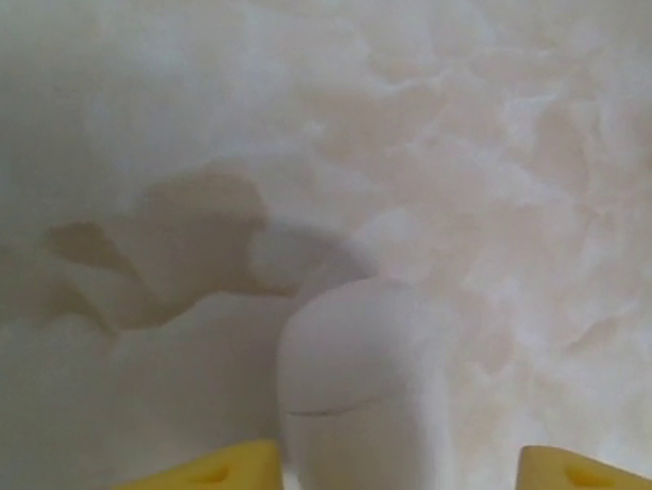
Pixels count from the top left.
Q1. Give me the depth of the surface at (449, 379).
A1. 5.8 in.

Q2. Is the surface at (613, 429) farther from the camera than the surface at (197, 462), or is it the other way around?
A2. The surface at (613, 429).

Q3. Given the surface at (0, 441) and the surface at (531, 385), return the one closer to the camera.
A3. The surface at (0, 441).

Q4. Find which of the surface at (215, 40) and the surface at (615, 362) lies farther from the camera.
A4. The surface at (615, 362).

